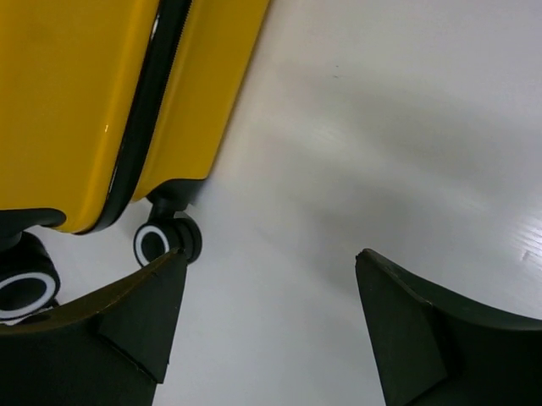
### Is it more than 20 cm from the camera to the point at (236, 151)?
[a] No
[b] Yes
b

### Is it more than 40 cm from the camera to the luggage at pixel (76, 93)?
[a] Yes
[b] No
b

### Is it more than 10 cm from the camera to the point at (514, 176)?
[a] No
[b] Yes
b

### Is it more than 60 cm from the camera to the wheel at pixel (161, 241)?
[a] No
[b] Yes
a

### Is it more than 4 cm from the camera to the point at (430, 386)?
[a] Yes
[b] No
a

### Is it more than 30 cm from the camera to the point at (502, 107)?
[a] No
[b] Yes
a

